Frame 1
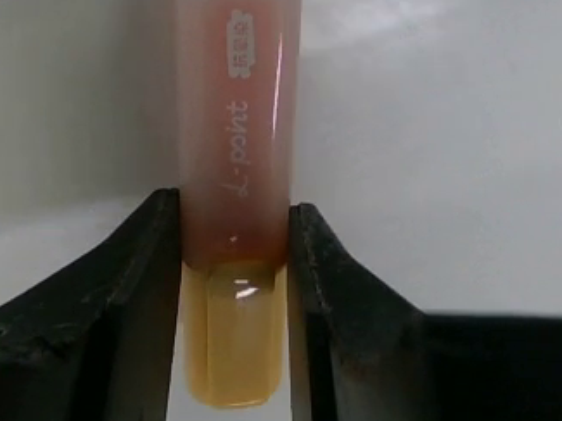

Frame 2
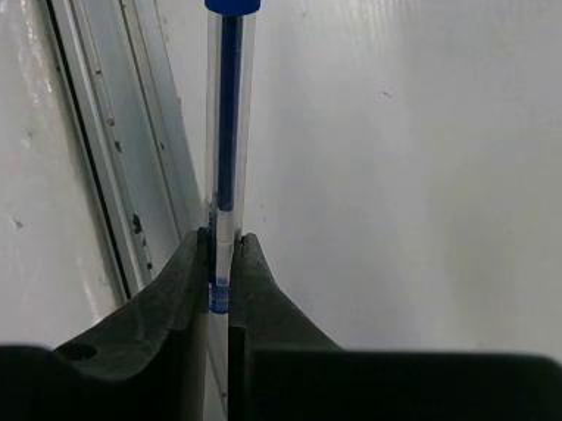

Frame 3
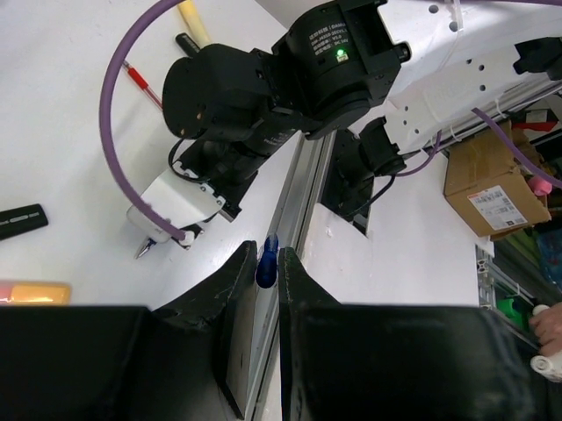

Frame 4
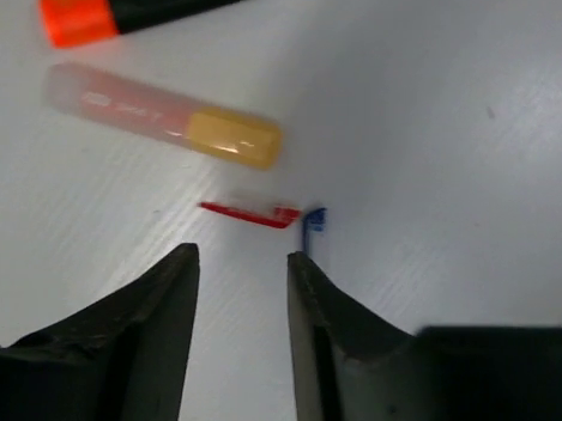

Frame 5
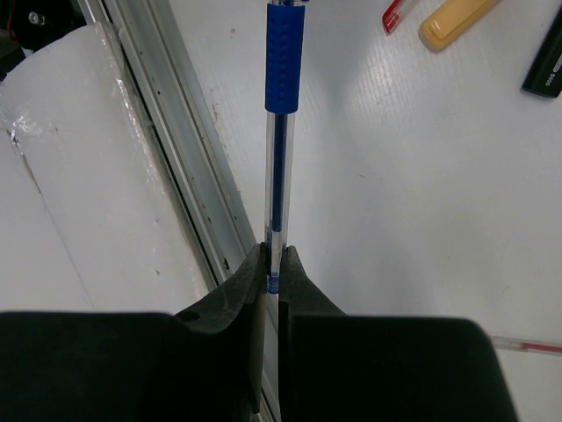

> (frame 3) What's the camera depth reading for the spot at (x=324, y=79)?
24.0 centimeters
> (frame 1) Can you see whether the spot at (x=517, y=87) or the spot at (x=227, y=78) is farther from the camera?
the spot at (x=517, y=87)
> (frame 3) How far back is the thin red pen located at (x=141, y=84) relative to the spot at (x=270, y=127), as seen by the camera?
18.1 centimeters
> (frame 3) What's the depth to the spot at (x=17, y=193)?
33.9 centimeters
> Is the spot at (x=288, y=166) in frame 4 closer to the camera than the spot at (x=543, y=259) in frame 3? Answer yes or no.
yes
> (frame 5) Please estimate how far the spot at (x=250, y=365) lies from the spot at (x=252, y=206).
24.8 centimeters
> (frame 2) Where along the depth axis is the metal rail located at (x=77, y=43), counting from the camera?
32.5 centimeters
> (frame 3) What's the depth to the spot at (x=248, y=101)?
24.0 centimeters
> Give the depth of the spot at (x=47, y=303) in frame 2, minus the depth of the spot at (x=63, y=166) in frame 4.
10.4 centimeters
